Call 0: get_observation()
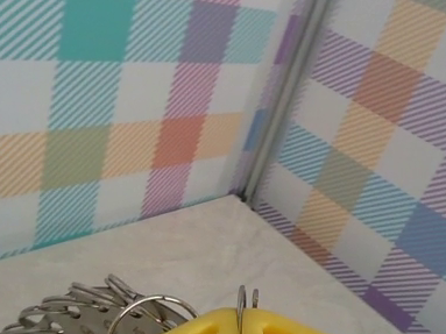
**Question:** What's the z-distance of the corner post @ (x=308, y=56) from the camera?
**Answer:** I'd estimate 78.6 centimetres.

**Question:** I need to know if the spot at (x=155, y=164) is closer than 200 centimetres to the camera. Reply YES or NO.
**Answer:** YES

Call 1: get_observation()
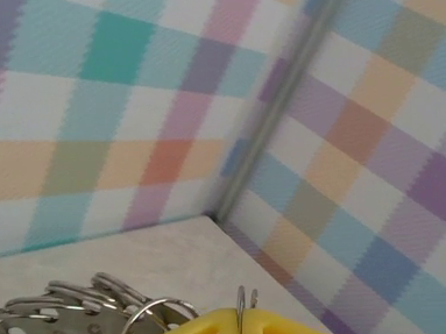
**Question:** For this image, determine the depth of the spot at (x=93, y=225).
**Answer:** It's 73.4 centimetres away.

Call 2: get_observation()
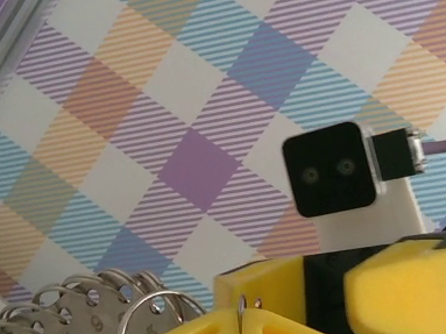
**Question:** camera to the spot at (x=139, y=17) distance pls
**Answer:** 64.6 centimetres.

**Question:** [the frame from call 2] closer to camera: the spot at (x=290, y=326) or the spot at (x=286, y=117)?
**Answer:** Closer: the spot at (x=290, y=326)

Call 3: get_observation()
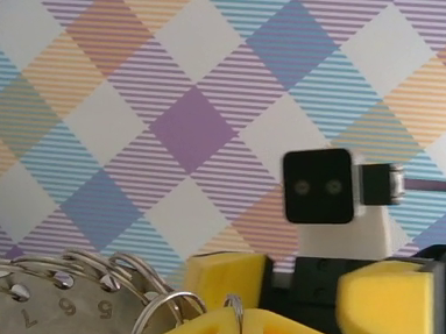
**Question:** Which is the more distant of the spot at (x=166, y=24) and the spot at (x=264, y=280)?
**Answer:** The spot at (x=166, y=24) is the farther one.

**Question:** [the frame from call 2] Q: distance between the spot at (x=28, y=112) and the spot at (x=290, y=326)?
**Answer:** 68.5 centimetres

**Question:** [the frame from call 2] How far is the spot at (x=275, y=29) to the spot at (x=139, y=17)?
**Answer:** Just about 19.4 centimetres.

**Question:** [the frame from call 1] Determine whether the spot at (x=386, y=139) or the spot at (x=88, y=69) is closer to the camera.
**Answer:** the spot at (x=88, y=69)

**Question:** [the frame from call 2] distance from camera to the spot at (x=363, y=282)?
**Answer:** 12.4 centimetres from the camera.

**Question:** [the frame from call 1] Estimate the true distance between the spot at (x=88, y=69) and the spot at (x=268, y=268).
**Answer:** My estimate is 56.0 centimetres.

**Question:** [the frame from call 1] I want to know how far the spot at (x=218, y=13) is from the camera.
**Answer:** 66.0 centimetres or so.

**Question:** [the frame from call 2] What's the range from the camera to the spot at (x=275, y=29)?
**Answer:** Maybe 61.4 centimetres.

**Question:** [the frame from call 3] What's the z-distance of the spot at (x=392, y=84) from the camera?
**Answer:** Estimated at 59.0 centimetres.

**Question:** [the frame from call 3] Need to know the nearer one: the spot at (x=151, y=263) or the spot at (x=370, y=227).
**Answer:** The spot at (x=370, y=227) is in front.

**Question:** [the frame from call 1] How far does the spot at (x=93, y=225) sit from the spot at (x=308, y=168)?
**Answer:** Best guess: 40.3 centimetres.

